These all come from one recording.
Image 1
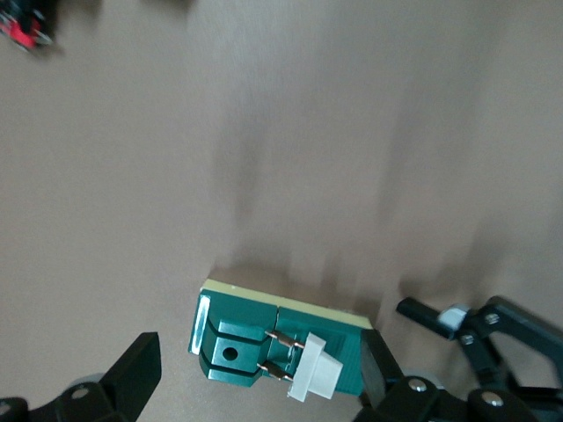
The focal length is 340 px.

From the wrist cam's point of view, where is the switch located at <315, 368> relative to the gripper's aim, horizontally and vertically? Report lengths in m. right 0.030 and down 0.035
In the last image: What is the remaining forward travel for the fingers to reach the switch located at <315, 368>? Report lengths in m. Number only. 0.029
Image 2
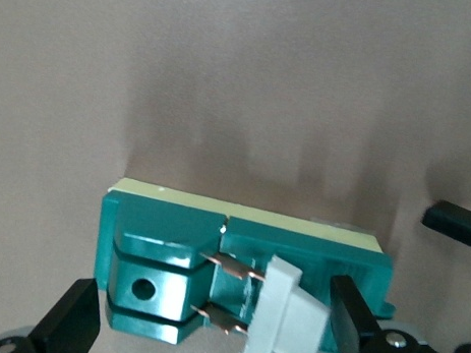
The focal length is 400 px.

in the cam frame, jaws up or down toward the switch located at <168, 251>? up
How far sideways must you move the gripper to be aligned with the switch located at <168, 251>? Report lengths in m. left 0.015
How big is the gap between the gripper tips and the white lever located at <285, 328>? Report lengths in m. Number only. 0.040
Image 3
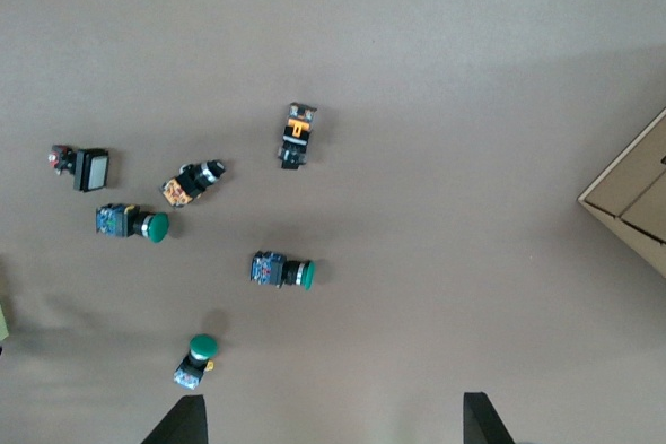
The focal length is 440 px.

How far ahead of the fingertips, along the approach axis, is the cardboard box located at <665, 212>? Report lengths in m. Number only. 0.254
